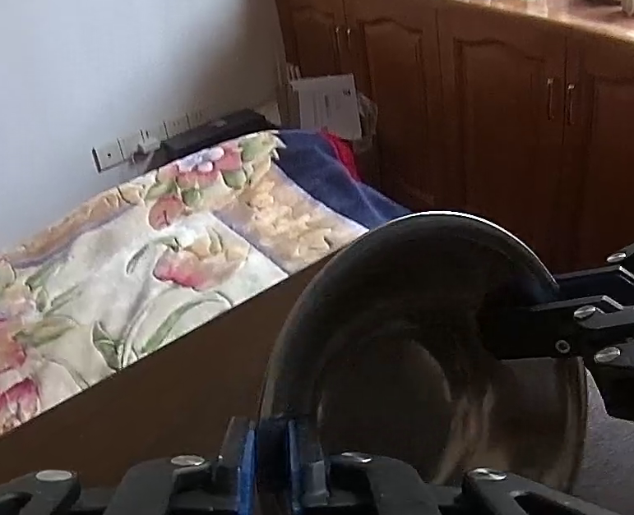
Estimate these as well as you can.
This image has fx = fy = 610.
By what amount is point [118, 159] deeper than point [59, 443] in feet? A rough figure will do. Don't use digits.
five feet

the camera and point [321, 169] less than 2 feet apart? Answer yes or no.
no

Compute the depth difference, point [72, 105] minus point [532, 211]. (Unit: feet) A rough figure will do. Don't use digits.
one foot

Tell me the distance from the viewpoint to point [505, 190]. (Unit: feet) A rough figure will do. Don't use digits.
five feet

